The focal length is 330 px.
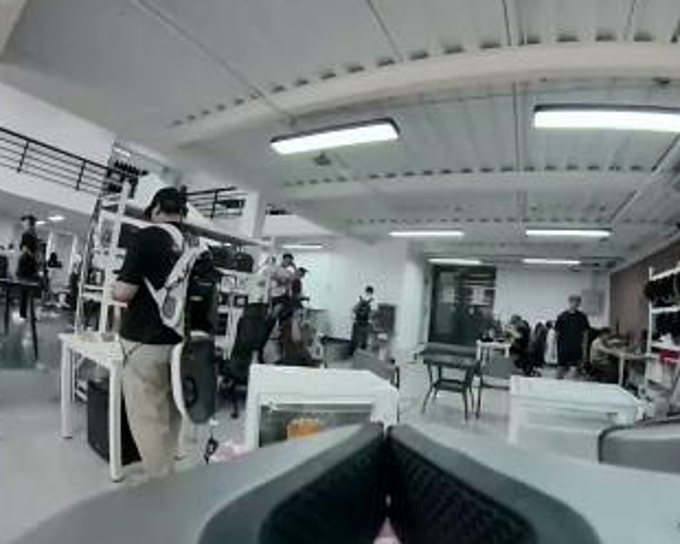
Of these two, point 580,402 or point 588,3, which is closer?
point 588,3

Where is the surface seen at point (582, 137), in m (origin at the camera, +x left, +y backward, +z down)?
(-2.198, -2.404, -1.254)

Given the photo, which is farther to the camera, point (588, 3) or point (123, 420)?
point (123, 420)

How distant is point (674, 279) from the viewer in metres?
2.612

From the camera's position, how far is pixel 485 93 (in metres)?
2.179

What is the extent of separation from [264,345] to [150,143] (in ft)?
7.952

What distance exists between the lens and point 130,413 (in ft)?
5.233

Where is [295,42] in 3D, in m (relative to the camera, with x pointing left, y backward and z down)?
(0.340, -1.974, -1.551)

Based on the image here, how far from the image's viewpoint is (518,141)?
2747 mm

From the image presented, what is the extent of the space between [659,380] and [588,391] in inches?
90.17

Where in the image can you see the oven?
[316,409]

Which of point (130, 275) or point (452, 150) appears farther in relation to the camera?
point (452, 150)

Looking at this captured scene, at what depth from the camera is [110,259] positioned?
2.472 m

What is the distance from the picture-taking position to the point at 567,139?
2.516 m

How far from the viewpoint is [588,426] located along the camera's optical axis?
5.343 ft

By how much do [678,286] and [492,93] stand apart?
119.44 inches

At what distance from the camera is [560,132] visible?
244.5 cm

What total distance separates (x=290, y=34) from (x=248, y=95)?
0.903 meters
